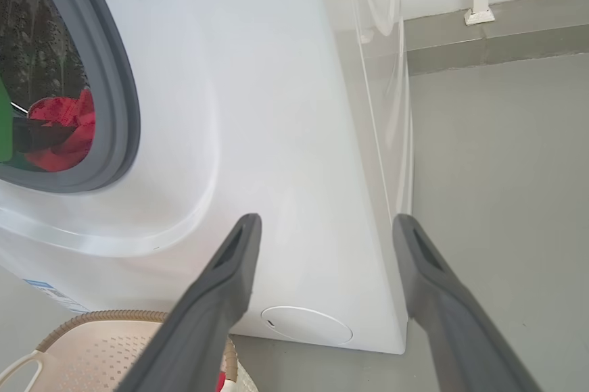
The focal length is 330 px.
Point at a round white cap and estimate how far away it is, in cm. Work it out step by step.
Location: (306, 324)
Edges: (261, 318), (351, 333)
Apparent size = √((351 − 261)² + (333 − 318)²) = 91 px
True size ≈ 10.1 cm
Depth = focal length × true size / apparent size = 330 × 10.1 / 91 = 36.6 cm
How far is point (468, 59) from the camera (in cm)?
80.4
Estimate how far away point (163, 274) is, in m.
0.345
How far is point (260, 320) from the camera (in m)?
0.376
